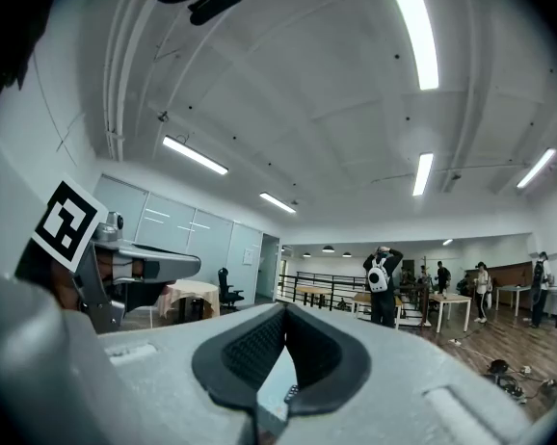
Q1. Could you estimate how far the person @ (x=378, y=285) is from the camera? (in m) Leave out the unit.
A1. 1.796

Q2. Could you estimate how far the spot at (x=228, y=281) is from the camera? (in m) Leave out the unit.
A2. 3.405

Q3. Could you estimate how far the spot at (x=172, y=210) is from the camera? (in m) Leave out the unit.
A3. 2.675

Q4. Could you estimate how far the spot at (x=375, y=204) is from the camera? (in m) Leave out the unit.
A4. 3.535

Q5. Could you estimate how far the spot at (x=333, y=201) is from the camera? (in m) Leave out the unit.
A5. 4.371

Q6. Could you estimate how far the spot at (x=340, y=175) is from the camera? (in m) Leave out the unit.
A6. 3.336

